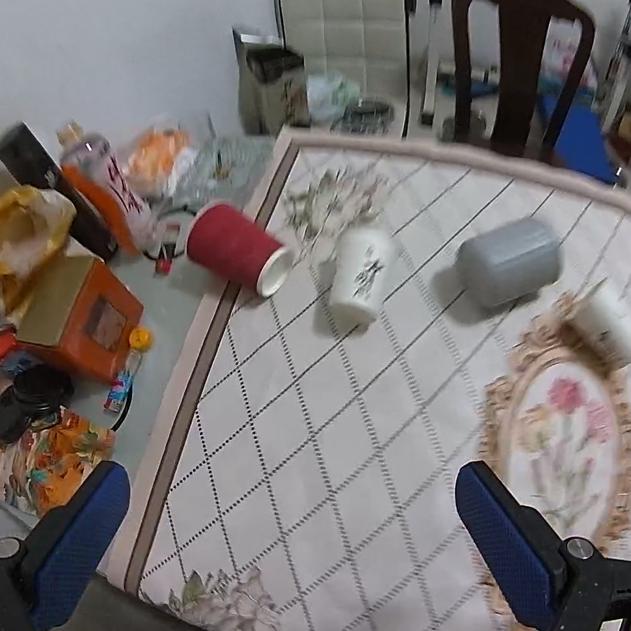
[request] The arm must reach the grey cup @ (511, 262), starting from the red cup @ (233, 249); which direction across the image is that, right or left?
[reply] Right.
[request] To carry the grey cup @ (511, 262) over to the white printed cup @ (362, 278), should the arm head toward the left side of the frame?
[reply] Yes.
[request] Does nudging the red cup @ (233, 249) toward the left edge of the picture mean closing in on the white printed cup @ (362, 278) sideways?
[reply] No.
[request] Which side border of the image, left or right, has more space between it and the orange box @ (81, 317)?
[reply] Right.
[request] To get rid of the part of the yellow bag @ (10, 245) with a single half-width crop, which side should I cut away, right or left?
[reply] Left.
